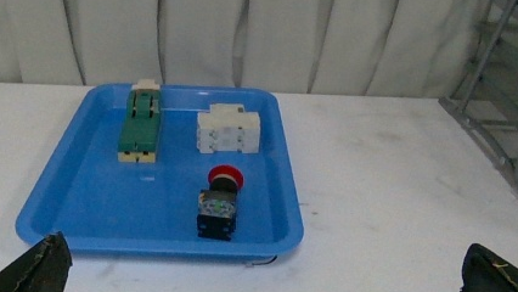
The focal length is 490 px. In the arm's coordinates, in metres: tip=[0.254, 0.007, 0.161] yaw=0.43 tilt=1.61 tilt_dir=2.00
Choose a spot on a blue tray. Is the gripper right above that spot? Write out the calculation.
Blue tray: pixel (86, 202)
Spot straight below the gripper: below the picture
Error right in the picture ≈ -0.133 m
Error up in the picture ≈ 0.346 m
Picture right, in the arm's axes = (cos(yaw), sin(yaw)) = (cos(0.43), sin(0.43)) = (0.909, 0.417)
Picture up, in the arm's axes = (-sin(yaw), cos(yaw)) = (-0.417, 0.909)
Move = error right × picture right + error up × picture up = -0.133 × (0.909, 0.417) + 0.346 × (-0.417, 0.909) = (-0.265, 0.259) m
Target = tip + move = (0.254, 0.007) + (-0.265, 0.259) = (-0.011, 0.266) m
Length of the move = √((-0.265)² + 0.259²) = 0.371 m
Lined up (within 0.02 m)? 0.371 ≥ 0.02, so no
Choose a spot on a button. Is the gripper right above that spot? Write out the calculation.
Button: pixel (219, 200)
Spot straight below the gripper: below the picture
Error right in the picture ≈ 0.007 m
Error up in the picture ≈ 0.313 m
Picture right, in the arm's axes = (cos(yaw), sin(yaw)) = (cos(0.43), sin(0.43)) = (0.909, 0.417)
Picture up, in the arm's axes = (-sin(yaw), cos(yaw)) = (-0.417, 0.909)
Move = error right × picture right + error up × picture up = 0.007 × (0.909, 0.417) + 0.313 × (-0.417, 0.909) = (-0.124, 0.287) m
Target = tip + move = (0.254, 0.007) + (-0.124, 0.287) = (0.130, 0.294) m
Length of the move = √((-0.124)² + 0.287²) = 0.313 m
Lined up (within 0.02 m)? 0.313 ≥ 0.02, so no
